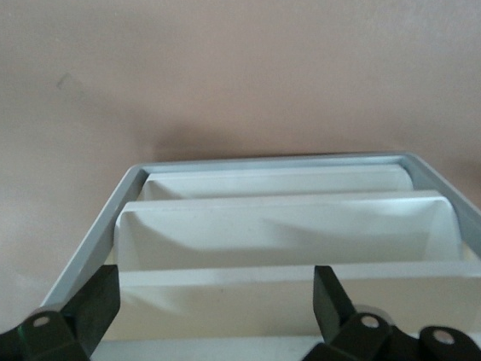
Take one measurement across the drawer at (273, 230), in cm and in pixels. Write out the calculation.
Actual size ≈ 25.3 cm
Edges: (114, 237), (457, 224)
Size in the image = sqrt((457 - 114)^2 + (237 - 224)^2) = 343 px
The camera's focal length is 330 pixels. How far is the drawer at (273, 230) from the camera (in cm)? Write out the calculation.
Distance = focal length * actual size / size in the image = 330 * 25.3 / 343 = 24.3 cm
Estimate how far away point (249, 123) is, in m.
0.324
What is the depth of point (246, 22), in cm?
28.4
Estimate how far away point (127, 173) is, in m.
0.320
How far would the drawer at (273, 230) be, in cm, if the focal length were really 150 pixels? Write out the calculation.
Distance = focal length * actual size / size in the image = 150 * 25.3 / 343 = 11.1 cm
